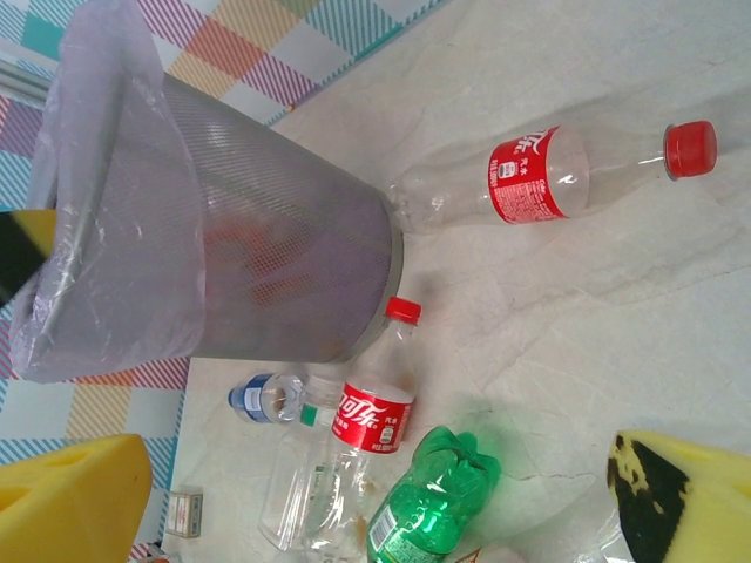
Suppose this photo were printed on window glass so it reads correctly from indoors. Seen from indoors, is the red cap near <689, 141> to the left or right of the green bottle near <420, 521>?
a) right
b) left
a
If the green bottle near <420, 521> were packed so it is in the same image column as the red cap near <689, 141>, would that mean pushing it right?
a) yes
b) no
a
